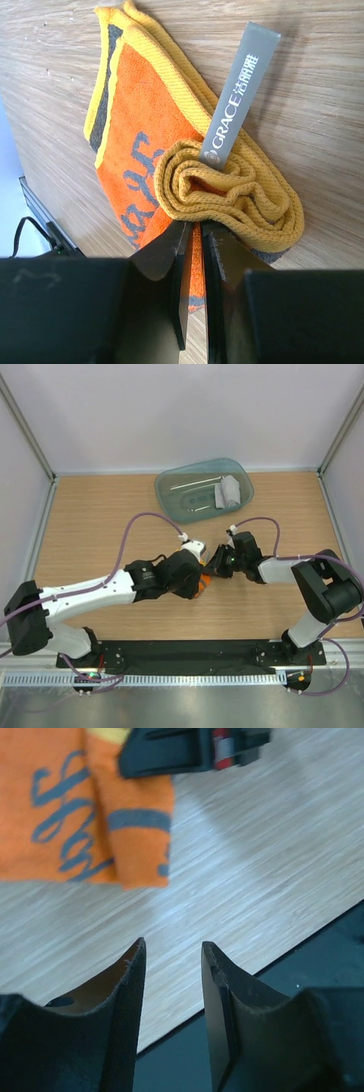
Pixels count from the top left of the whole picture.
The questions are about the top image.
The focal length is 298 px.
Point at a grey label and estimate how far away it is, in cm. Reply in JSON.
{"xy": [235, 94], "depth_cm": 11.1}
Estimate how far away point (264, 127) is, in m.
0.125
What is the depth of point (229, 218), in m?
0.116
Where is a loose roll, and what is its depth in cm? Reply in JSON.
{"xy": [231, 192], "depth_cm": 11.9}
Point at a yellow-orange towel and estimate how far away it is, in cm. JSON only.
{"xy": [148, 143], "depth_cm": 17.1}
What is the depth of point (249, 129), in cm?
13.0
